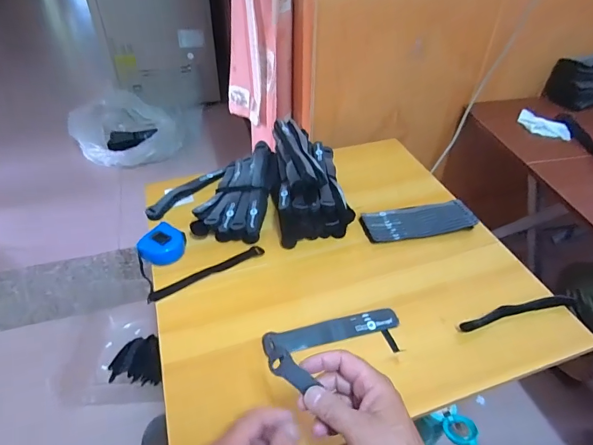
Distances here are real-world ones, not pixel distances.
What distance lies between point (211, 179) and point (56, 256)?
857mm

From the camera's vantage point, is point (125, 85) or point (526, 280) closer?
point (526, 280)

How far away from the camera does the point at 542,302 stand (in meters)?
0.60

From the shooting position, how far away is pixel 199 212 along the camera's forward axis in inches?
27.16

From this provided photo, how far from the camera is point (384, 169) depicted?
866 millimetres

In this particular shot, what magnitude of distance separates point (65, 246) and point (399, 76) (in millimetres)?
1214

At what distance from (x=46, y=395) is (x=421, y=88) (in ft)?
3.96

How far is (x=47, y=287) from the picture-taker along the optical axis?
1.22 meters

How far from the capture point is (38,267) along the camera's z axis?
1285mm

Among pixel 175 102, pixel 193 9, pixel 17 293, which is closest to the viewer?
pixel 17 293

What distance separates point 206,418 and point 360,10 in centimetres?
77.7

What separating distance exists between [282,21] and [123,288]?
2.993 ft

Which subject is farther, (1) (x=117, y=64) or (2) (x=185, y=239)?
(1) (x=117, y=64)

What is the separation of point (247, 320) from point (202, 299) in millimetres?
79

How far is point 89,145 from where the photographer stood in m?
1.66

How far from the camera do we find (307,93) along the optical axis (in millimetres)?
918

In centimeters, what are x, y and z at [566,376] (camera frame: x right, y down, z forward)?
(71.1, 40.5, 102.5)

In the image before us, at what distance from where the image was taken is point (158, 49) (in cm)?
183.1

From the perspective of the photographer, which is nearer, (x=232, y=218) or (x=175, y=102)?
(x=232, y=218)

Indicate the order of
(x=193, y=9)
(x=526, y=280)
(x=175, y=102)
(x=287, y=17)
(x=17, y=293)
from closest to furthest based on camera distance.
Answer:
(x=526, y=280) < (x=287, y=17) < (x=17, y=293) < (x=193, y=9) < (x=175, y=102)

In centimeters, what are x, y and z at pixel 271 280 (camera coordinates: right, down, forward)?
(-4.1, 9.8, 65.1)

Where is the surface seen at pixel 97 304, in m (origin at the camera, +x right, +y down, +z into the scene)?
(-0.600, 0.248, 1.174)

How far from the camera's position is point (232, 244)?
695mm
